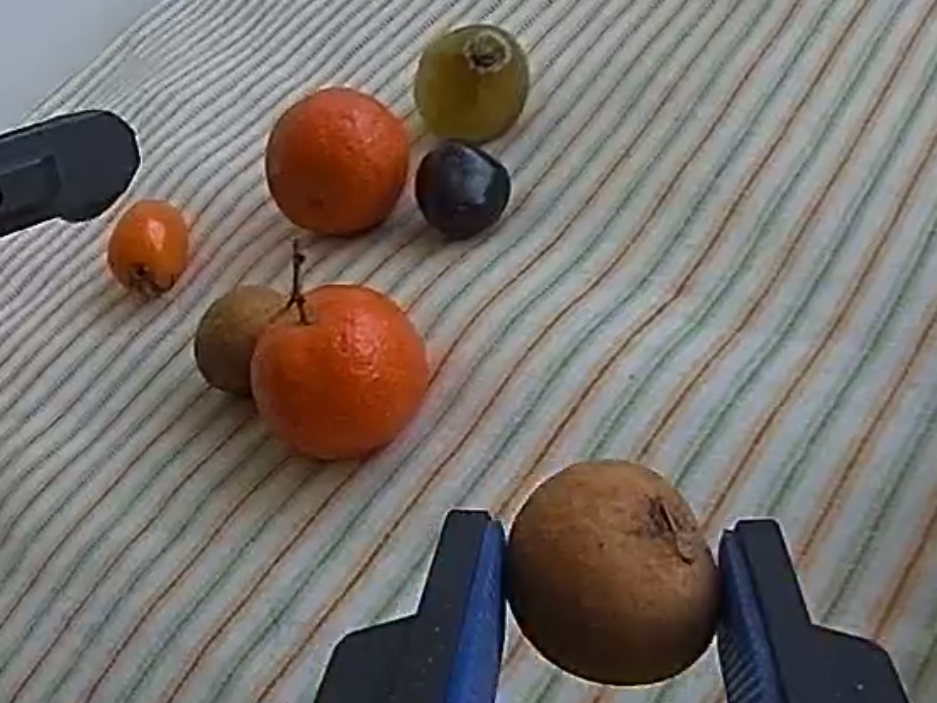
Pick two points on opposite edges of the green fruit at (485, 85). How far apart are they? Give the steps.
Physical size ≈ 3.2 cm
Edge pixels: (415, 74), (527, 92)
Apparent size = √((527 - 415)² + (92 - 74)²) = 113 px
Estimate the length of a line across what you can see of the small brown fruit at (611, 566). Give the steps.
Physical size ≈ 2.6 cm
Edge pixels: (611, 461), (611, 683)
Apparent size = 683 - 461 = 222 px
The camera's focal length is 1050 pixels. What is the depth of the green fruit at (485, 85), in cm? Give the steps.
Distance from the camera = focal length · physical size / apparent size = 1050 · 3.2 / 113 = 29.7 cm
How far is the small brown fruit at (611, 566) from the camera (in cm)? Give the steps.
Distance from the camera = focal length · physical size / apparent size = 1050 · 2.6 / 222 = 12.3 cm
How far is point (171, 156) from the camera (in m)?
0.320
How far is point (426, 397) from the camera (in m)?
0.227
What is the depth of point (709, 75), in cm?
28.5
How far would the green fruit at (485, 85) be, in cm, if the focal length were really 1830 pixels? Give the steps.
Distance from the camera = focal length · physical size / apparent size = 1830 · 3.2 / 113 = 51.8 cm
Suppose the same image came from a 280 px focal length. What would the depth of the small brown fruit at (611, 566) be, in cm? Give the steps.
Distance from the camera = focal length · physical size / apparent size = 280 · 2.6 / 222 = 3.3 cm
